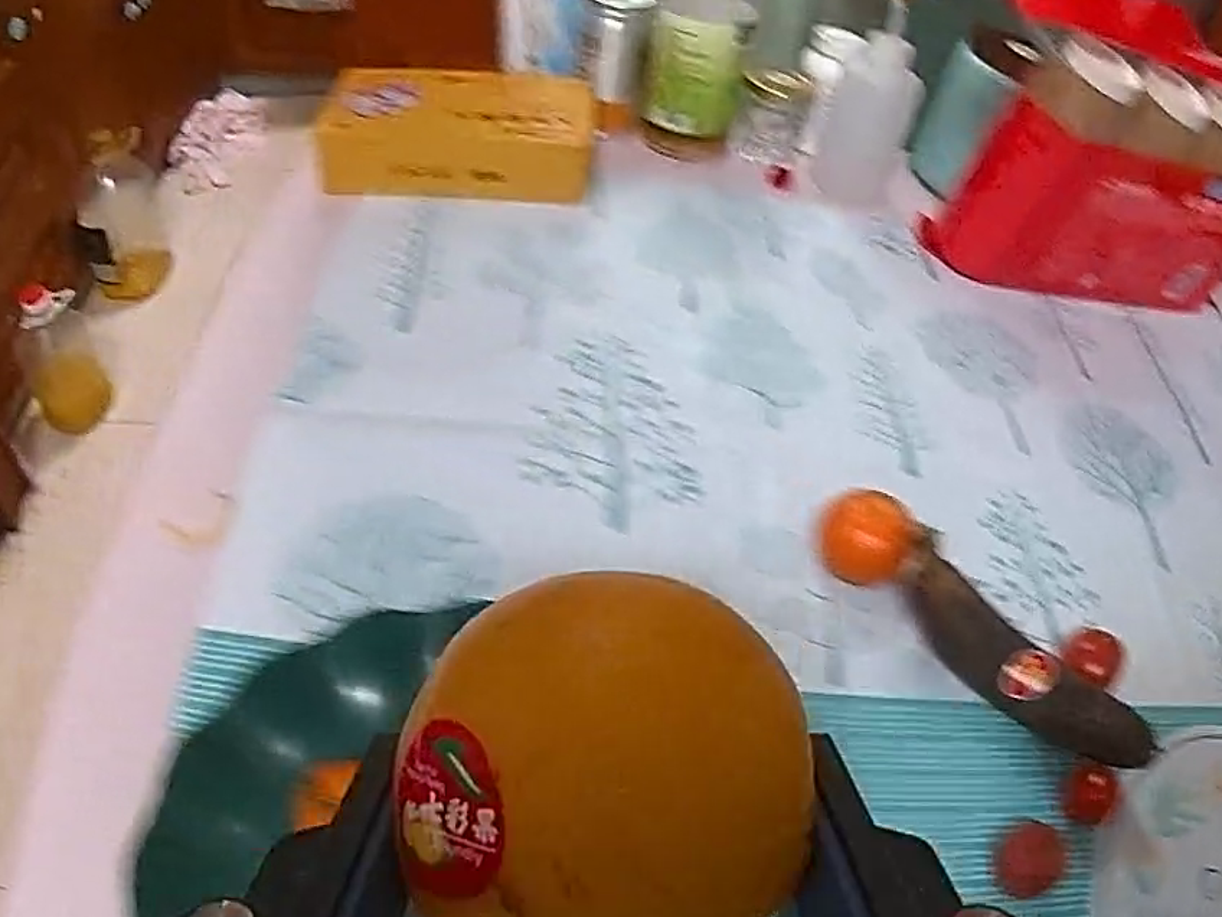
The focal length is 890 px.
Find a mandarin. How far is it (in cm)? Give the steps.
Location: (862, 534)
Endpoints: (817, 519), (915, 557)
Size in pixels = √((915 − 817)² + (557 − 519)²) = 105 px
Actual size ≈ 4.9 cm
Depth = focal length × actual size / size in pixels = 890 × 4.9 / 105 = 41.5 cm
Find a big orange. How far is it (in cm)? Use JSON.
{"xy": [608, 783], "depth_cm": 9.1}
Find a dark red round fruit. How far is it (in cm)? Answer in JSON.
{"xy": [1031, 858], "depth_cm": 30.8}
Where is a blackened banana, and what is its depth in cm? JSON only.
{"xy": [1026, 689], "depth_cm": 35.0}
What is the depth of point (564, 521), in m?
0.41
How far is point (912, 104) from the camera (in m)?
0.55
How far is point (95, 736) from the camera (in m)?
0.32
